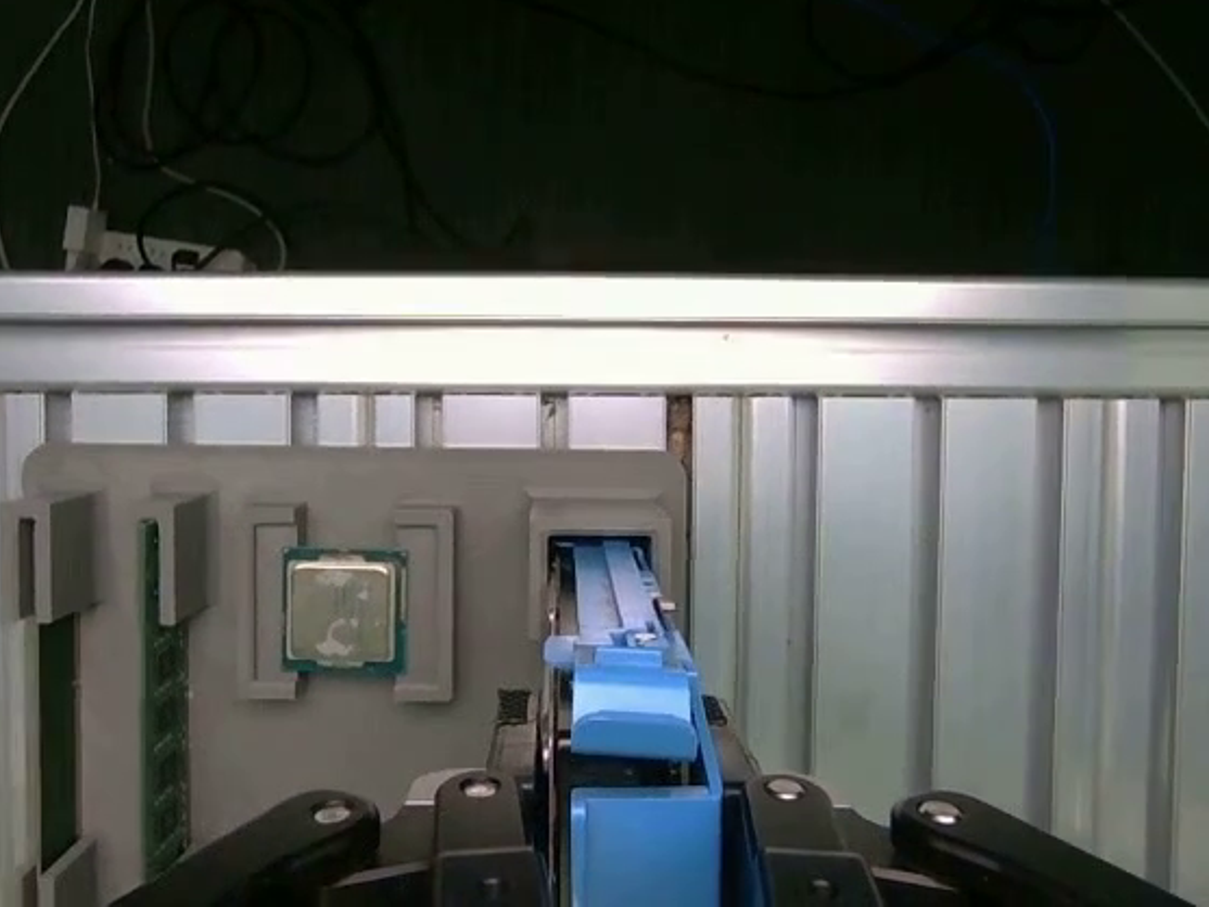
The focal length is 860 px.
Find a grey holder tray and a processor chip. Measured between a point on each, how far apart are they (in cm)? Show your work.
Grey holder tray: pixel (118, 476), depth ≈ 26.6 cm
Processor chip: pixel (341, 610), depth ≈ 25.6 cm
Gap across the image ≈ 8.2 cm
Depth gap = 26.6 - 25.6 = 1.0 cm
Straight-line distance = √(gap across the image² + depth gap²) = √(8.2² + 1.0²) = 8.3 cm
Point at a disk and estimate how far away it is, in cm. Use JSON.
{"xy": [628, 719], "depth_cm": 12.5}
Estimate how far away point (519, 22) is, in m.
1.092
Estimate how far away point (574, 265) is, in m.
1.103
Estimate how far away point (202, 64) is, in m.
1.103
